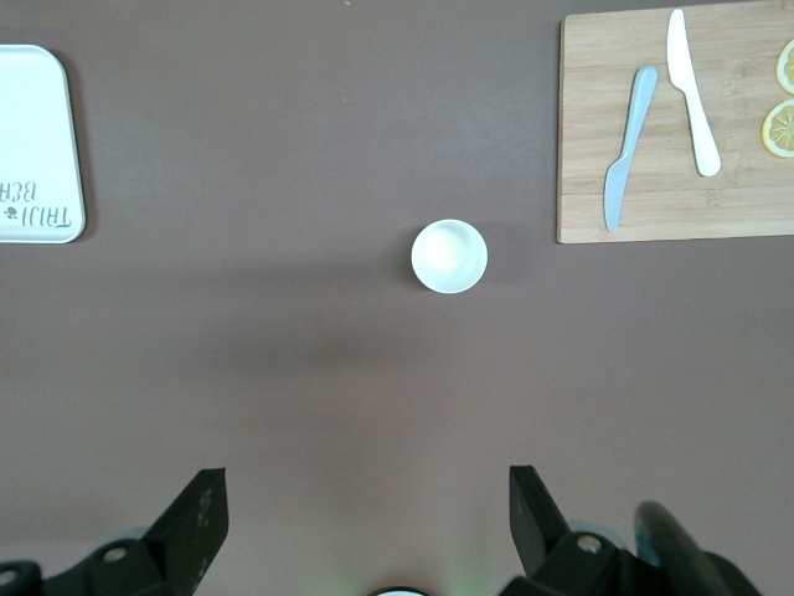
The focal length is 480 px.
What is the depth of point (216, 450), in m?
0.639
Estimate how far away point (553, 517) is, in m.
0.117
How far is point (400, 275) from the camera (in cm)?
57.9
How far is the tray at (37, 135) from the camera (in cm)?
54.4
